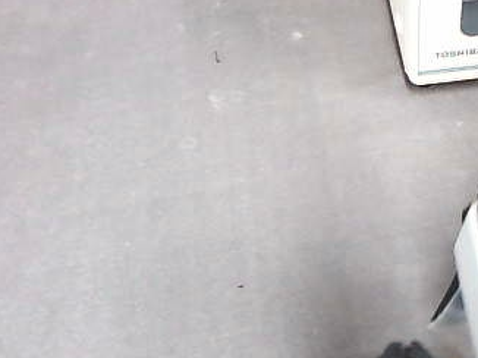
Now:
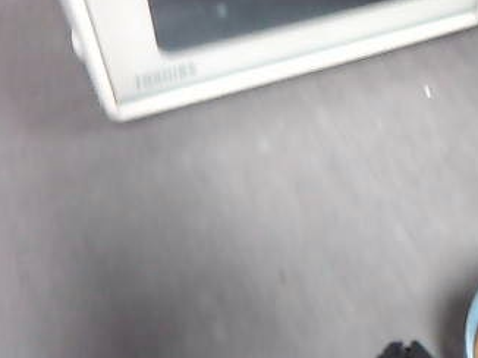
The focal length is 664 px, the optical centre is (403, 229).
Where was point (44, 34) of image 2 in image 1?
[370, 22]
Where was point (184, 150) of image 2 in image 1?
[457, 119]
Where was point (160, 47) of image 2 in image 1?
[462, 30]
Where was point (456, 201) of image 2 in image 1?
out of view
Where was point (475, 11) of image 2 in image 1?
out of view
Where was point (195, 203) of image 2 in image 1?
[459, 161]
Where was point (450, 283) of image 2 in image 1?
out of view
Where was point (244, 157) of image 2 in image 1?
out of view
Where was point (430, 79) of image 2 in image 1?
out of view
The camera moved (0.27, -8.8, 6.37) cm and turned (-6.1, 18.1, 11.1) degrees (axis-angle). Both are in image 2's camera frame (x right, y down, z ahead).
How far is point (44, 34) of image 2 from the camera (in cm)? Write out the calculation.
In image 1: (370, 22)
Lens distortion: small
Without the rotation = (370, 22) rotated by (6.1, -18.1, -11.1) degrees = (90, -46)
Disparity in y = -46 − 34 = -80 px
Pixels from centre = -46 − 229 = -275 px
Depth = (focal length × move down − pixels from centre × move ahead) ÷ disparity = (664 × (-8.8) − (-275) × 6.37) ÷ (-80) = (-5843.2 − (-1751.75)) ÷ (-80) = -4091.45 ÷ (-80) = 51.1 cm
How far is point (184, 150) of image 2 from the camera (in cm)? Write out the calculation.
In image 1: (457, 119)
Lens distortion: small
Without the rotation = (457, 119) rotated by (6.1, -18.1, -11.1) degrees = (213, 52)
Disparity in y = 52 − 150 = -98 px
Pixels from centre = 52 − 229 = -177 px
Depth = (focal length × move down − pixels from centre × move ahead) ÷ disparity = (664 × (-8.8) − (-177) × 6.37) ÷ (-98) = (-5843.2 − (-1127.49)) ÷ (-98) = -4715.71 ÷ (-98) = 48.1 cm
